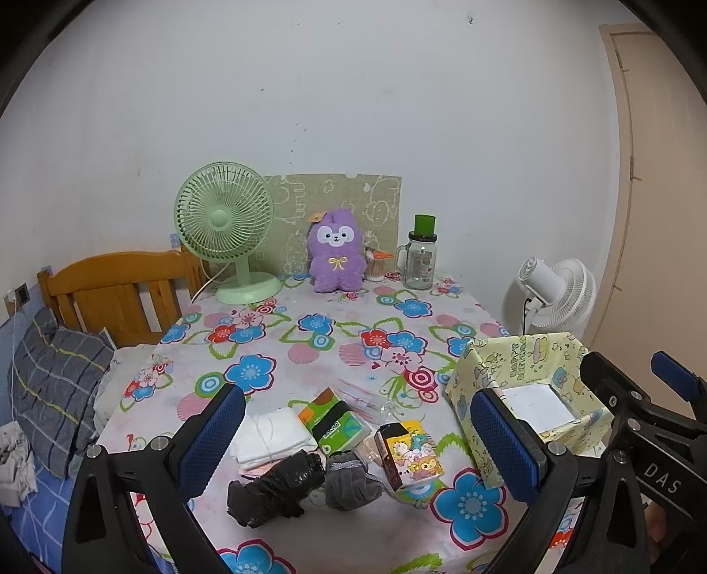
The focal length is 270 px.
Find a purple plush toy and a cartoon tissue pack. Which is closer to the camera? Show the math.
Purple plush toy: at (336, 252), depth ~ 63.7 cm
Cartoon tissue pack: at (413, 455), depth ~ 24.2 cm
Depths: 24.2 < 63.7
Answer: cartoon tissue pack
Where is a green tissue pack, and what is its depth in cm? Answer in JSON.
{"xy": [334, 422], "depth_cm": 27.4}
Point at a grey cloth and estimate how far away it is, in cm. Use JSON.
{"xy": [351, 479], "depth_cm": 21.3}
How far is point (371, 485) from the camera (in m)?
0.213
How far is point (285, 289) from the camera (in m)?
0.668
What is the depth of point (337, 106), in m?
0.571
